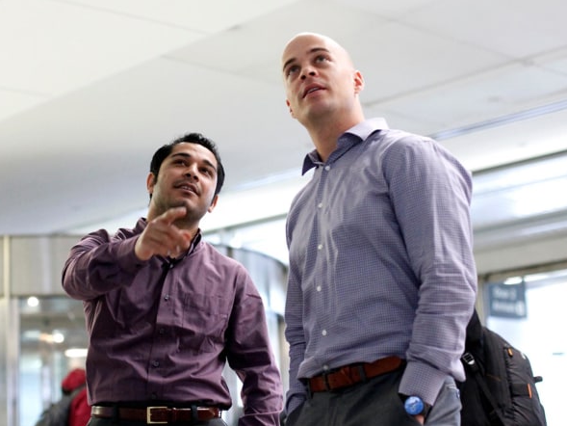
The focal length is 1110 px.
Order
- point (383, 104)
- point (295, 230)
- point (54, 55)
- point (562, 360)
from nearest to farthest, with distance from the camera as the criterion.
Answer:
point (295, 230) < point (54, 55) < point (383, 104) < point (562, 360)

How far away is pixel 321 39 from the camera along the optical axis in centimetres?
281

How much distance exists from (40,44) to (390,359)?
4.74m

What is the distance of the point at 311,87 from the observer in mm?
2719

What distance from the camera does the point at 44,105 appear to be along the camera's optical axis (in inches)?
322

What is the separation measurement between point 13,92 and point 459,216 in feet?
18.1

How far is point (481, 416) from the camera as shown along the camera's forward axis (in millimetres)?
3143

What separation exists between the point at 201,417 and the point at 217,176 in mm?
747

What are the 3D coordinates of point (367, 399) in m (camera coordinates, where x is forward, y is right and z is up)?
(2.38, 0.18, -0.40)

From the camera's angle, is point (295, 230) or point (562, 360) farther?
point (562, 360)

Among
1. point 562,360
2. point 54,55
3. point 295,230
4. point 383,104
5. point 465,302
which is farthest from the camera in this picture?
point 562,360

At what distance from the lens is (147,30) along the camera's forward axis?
6434 mm

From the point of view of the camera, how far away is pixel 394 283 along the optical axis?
8.05ft

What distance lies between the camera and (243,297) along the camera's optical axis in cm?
356

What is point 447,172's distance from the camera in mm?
2515

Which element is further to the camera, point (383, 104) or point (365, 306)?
point (383, 104)

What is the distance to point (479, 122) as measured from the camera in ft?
30.7

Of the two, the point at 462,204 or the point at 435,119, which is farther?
the point at 435,119

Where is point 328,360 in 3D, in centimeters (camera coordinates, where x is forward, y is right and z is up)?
(247, 10, -33)

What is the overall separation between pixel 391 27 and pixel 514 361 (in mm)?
3981

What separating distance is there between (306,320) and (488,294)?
1104cm

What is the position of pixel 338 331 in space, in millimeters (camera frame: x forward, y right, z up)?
(2475, 122, -262)

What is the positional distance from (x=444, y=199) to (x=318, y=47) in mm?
569
